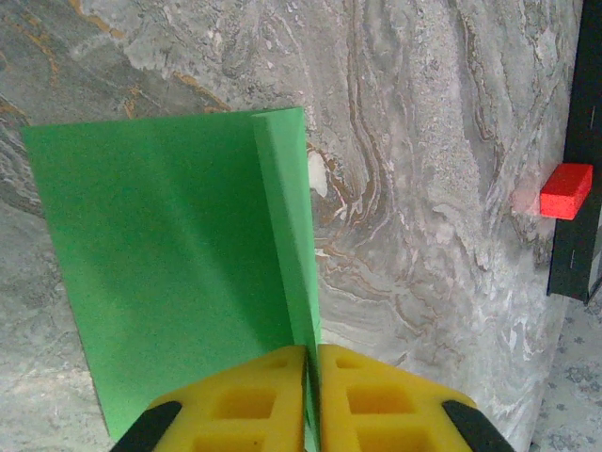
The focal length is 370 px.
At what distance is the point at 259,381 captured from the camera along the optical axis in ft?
0.23

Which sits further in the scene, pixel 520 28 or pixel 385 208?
pixel 520 28

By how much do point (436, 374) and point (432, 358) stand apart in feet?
0.07

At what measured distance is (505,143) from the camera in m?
0.29

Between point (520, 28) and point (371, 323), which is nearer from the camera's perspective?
point (371, 323)

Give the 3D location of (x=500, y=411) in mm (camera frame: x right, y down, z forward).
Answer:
(229, 217, 428)

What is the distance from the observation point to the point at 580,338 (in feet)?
1.93

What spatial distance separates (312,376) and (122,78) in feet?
0.32

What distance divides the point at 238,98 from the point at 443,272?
19.6cm

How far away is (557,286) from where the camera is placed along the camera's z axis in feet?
1.47

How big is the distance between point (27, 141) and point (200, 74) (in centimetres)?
5.4

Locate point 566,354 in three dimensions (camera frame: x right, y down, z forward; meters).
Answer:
(0.429, 0.210, 0.599)

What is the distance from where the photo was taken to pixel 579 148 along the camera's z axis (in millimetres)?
392

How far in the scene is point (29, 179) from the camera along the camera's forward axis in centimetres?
9.6

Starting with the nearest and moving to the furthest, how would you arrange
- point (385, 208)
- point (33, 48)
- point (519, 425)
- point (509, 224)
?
1. point (33, 48)
2. point (385, 208)
3. point (509, 224)
4. point (519, 425)

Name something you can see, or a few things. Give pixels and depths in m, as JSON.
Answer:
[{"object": "paper", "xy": [169, 254], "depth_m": 0.110}]

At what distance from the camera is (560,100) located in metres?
0.36

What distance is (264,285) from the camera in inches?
4.74
